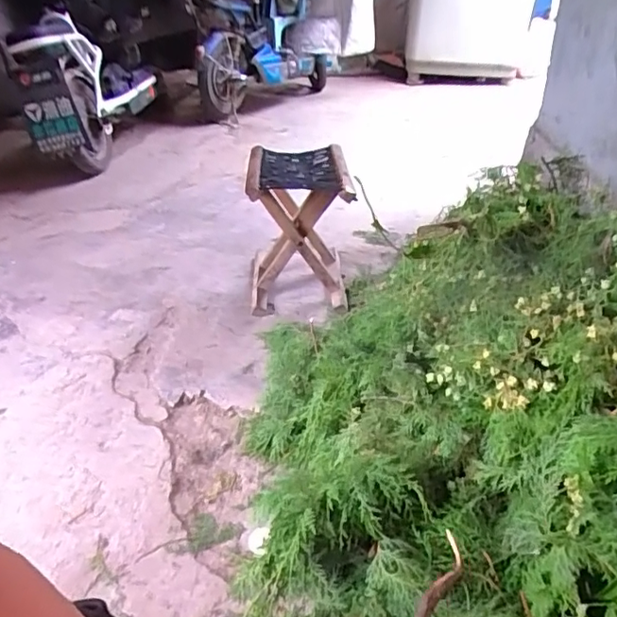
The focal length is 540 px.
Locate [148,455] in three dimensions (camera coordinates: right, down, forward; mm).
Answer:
(-291, 268, 990)

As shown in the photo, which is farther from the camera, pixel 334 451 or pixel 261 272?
pixel 261 272

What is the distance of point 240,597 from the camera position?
2.494 ft

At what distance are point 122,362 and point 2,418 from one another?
262 millimetres

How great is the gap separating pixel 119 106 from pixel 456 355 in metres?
1.777

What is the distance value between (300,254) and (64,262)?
2.543ft

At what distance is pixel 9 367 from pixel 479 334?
0.968 m

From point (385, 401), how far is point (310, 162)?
0.675m

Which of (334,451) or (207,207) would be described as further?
(207,207)

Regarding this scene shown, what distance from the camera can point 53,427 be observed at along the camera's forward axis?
3.427 ft

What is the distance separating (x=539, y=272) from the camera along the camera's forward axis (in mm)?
880

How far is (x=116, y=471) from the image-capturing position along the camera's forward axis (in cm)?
96.0

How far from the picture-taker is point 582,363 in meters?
0.720

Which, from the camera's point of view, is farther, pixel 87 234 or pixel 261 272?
pixel 87 234

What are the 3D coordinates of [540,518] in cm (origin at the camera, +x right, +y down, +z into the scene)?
(27.0, 24.3, 63.0)

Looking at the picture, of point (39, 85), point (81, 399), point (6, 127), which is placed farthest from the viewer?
point (6, 127)

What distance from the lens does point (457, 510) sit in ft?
2.153

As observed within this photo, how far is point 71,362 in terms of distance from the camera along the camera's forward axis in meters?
1.196

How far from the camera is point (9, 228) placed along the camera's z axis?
5.702ft

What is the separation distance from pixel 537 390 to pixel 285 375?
55.9 centimetres

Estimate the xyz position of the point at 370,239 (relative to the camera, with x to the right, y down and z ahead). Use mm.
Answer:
(190, -210, 1653)

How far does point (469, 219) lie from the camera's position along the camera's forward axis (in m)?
0.815

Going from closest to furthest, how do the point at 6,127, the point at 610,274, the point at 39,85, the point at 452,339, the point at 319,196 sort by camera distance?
the point at 610,274 → the point at 452,339 → the point at 319,196 → the point at 39,85 → the point at 6,127
